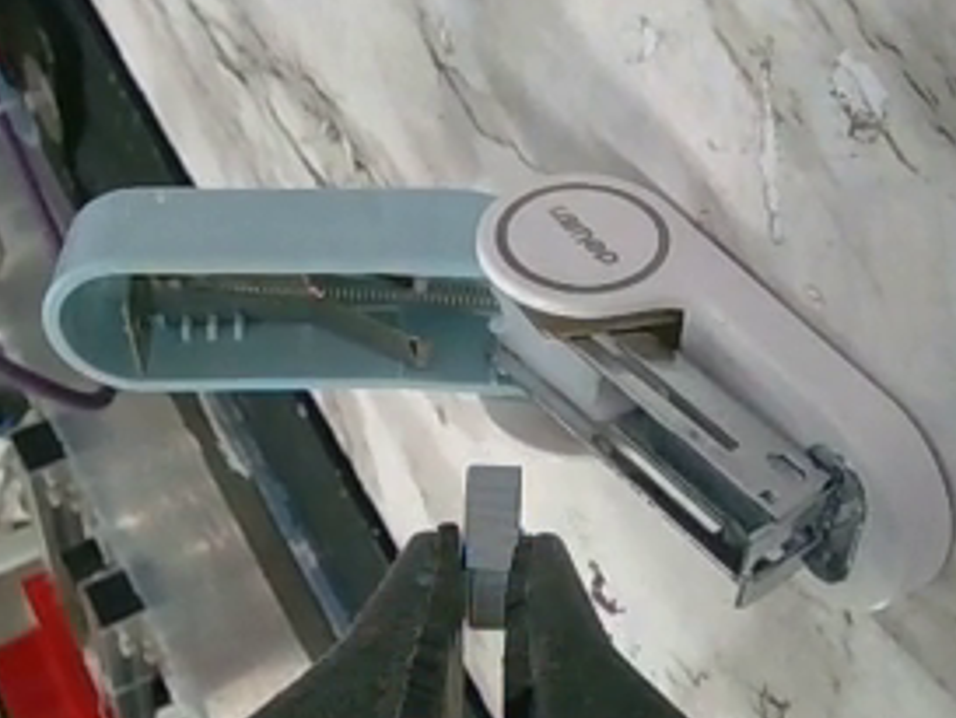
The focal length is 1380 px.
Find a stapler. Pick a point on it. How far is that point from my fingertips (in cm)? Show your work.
Where the fingertips would meet: at (503, 561), depth: about 14.9 cm
Stapler: at (572, 299), depth: about 15.9 cm
Forward = object depth - fingertip depth = 15.9 - 14.9 = 1.0 cm
Right of the fingertips: about 0.8 cm
Down from the fingertips: about -2.9 cm
Straight-line distance = sqrt(forward^2 + right^2 + down^2) = sqrt(1.0^2 + 0.8^2 + (-2.9)^2) = 3.2 cm
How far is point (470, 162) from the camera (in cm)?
21.8
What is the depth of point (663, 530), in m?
0.21
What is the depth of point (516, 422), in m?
0.18
